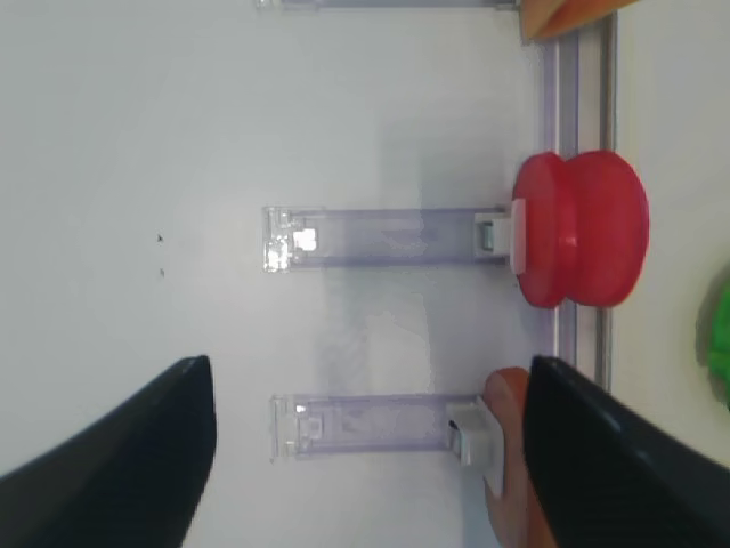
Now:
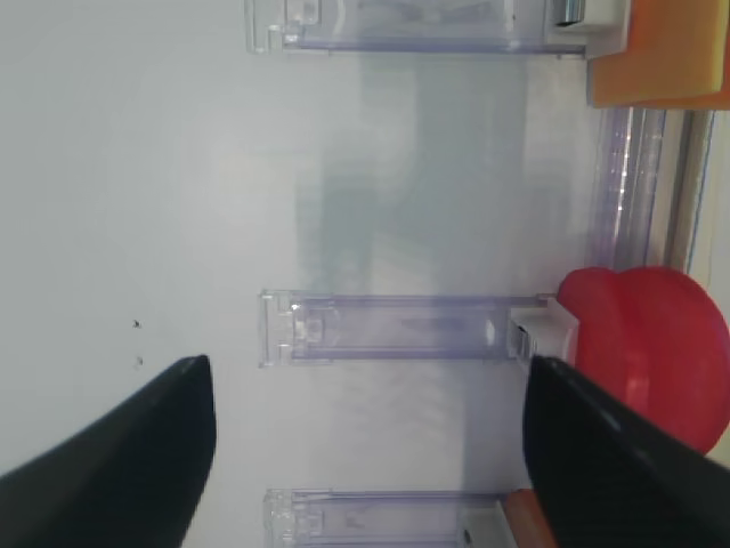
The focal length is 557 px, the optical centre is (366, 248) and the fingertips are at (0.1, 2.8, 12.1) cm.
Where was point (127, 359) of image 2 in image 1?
[151, 270]
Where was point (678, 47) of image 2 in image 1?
out of view
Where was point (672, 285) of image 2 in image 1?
[602, 164]
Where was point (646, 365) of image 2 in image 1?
[581, 225]
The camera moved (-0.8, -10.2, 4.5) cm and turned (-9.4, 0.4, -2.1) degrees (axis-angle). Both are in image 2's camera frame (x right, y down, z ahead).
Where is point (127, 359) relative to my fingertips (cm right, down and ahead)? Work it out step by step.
In image 1: (151, 270)
Lens distortion: small
With the camera's turn undone = (151, 270) rotated by (9.4, -0.4, 2.1) degrees = (146, 170)
Shift in y = 170 - 359 = -189 px
Pixels from centre = 170 - 248 = -78 px
Depth = (focal length * move down - pixels from centre * move ahead) / shift = (557 * (-10.2) - (-78) * 4.5) / (-189) = (-5681.4 - (-351)) / (-189) = -5330.4 / (-189) = 28.2 cm
Right of the camera: about -12.0 cm
Down from the camera: about 5.5 cm
Offset = (right, down, depth) - fingertips = (-12.0, 5.5, 28.2) - (0.1, 2.8, 12.1) = (-12.1, 2.7, 16.1) cm
Between the fingers? no
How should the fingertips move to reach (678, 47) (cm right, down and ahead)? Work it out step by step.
In image 1: out of view, so can't triangulate
Depth: about 18.7 cm
Right of the camera: about 10.3 cm
Down from the camera: about -6.7 cm
Offset = (right, down, depth) - fingertips = (10.3, -6.7, 18.7) - (0.1, 2.8, 12.1) = (10.2, -9.5, 6.6) cm
Between the fingers? no
